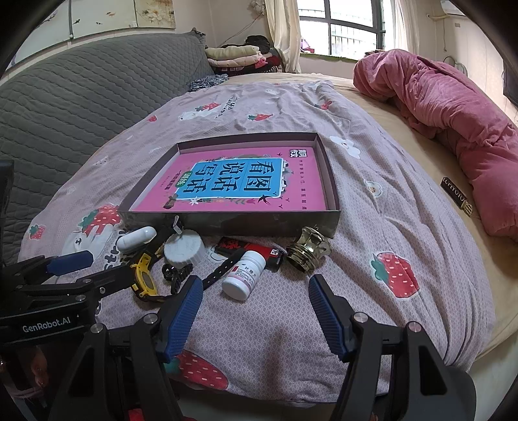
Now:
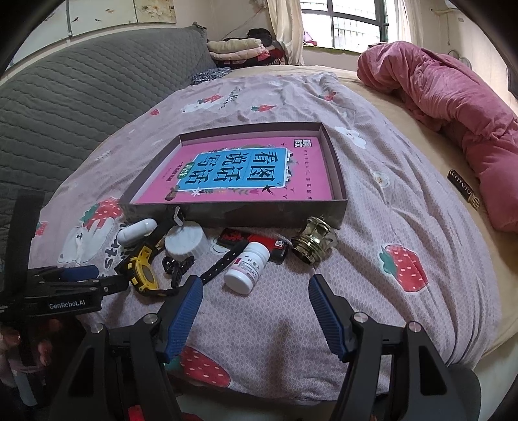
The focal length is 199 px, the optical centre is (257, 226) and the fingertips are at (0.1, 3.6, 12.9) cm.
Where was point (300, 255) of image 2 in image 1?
[294, 263]
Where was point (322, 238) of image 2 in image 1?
[316, 247]
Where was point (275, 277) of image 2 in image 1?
[271, 284]
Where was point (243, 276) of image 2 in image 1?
[241, 283]
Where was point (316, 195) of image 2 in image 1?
[310, 205]
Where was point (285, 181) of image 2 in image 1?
[280, 191]
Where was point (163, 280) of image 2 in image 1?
[162, 287]
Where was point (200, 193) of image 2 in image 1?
[198, 202]
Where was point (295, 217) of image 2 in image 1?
[290, 227]
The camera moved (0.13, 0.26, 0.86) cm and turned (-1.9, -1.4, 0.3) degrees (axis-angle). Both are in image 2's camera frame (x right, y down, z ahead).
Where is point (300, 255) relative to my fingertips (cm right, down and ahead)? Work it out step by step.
Same point in image 1: (294, 263)
Lens distortion: small
Without the rotation = (294, 263) rotated by (1.9, 1.4, -0.3) degrees = (299, 256)
Disparity in x = 299 - 300 = -1 px, too small to triangulate
Depth by eye ≈ 18.5 cm
Right of the camera = (x - centre x) * depth / focal length = (300 - 257) * 18.5 / 199 = 4.0 cm
Down from the camera = (y - centre y) * depth / focal length = (255 - 226) * 18.5 / 199 = 2.7 cm
From the fingertips = (right, down, depth) - fingertips = (4.0, 2.7, 18.5) - (0.1, 3.6, 12.9) = (3.9, -0.9, 5.6) cm
Would closing now pinch that exact spot? no
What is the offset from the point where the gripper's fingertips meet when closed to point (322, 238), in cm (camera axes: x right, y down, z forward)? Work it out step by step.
Same point in image 1: (316, 247)
Lens distortion: small
Without the rotation = (316, 247) rotated by (1.9, 1.4, -0.3) degrees = (321, 240)
Disparity in y = 240 - 238 = 2 px, too small to triangulate
Depth by eye ≈ 17.2 cm
Right of the camera ≈ 5.9 cm
Down from the camera ≈ 1.1 cm
From the fingertips = (right, down, depth) - fingertips = (5.9, 1.1, 17.2) - (0.1, 3.6, 12.9) = (5.8, -2.5, 4.3) cm
Would closing now pinch that exact spot? no
